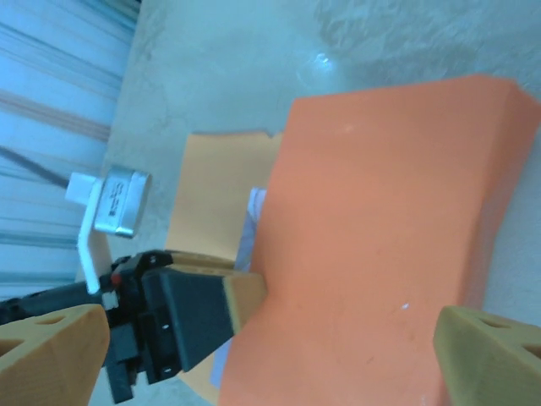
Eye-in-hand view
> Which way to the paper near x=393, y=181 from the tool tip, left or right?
right
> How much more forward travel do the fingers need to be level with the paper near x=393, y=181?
99 mm
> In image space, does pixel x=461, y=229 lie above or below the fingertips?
above
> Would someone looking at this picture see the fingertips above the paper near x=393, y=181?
no
